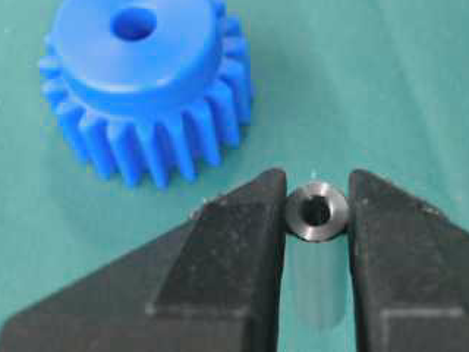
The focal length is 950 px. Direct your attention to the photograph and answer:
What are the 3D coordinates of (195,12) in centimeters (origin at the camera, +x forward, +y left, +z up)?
(28.7, 1.2, 4.9)

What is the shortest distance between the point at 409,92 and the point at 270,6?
6.1 cm

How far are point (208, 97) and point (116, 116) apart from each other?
28 millimetres

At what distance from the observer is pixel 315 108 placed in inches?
12.54

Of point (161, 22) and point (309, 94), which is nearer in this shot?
point (161, 22)

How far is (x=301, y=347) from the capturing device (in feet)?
0.913

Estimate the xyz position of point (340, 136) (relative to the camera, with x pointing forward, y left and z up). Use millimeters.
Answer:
(312, -35, 13)

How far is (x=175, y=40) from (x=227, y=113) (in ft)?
0.095

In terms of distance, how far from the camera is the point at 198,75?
0.929 ft

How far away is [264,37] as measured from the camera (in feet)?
1.098

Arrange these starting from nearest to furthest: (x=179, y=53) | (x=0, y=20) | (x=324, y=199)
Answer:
(x=324, y=199), (x=179, y=53), (x=0, y=20)

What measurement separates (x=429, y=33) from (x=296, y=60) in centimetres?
4.8

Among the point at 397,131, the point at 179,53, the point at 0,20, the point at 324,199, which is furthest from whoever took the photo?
the point at 0,20

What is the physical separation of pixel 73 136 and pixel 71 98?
13mm

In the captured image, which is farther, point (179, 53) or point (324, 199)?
point (179, 53)

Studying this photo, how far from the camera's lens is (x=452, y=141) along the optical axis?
0.307 metres

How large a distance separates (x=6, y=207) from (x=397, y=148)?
12.7 centimetres

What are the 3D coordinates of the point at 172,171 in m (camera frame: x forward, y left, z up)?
(0.312, 0.020, 0.002)

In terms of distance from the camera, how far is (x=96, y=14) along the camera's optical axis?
29.0 centimetres

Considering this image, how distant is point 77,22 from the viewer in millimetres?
290

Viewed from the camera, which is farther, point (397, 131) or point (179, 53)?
point (397, 131)

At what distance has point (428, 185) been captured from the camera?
0.983ft

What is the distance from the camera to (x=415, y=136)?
0.309m
